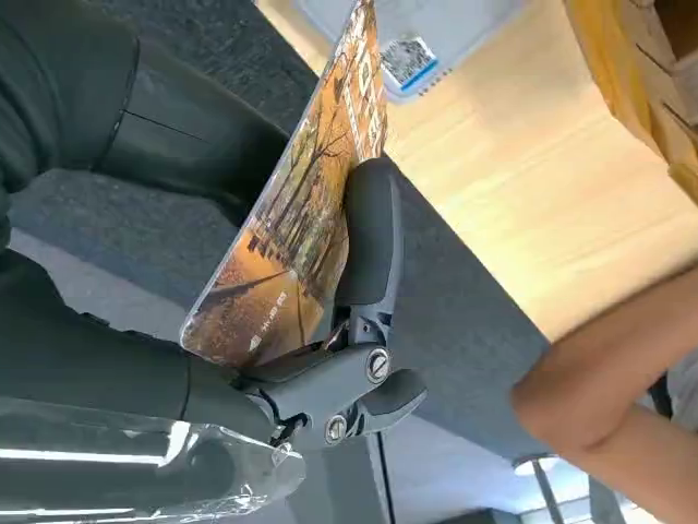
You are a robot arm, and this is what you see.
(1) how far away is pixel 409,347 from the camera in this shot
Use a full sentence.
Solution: The camera is separated from pixel 409,347 by 2.02m.
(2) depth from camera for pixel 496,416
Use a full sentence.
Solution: Seen from the camera, pixel 496,416 lies at a depth of 2.80m.
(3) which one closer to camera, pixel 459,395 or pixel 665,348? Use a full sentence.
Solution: For pixel 459,395 versus pixel 665,348, closer to the camera is pixel 665,348.
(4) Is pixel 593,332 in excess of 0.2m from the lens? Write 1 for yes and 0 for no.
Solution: 1
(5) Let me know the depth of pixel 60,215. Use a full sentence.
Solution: From the look of it, pixel 60,215 is 1.22m from the camera.
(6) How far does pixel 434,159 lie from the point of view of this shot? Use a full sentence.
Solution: The depth of pixel 434,159 is 0.31m.
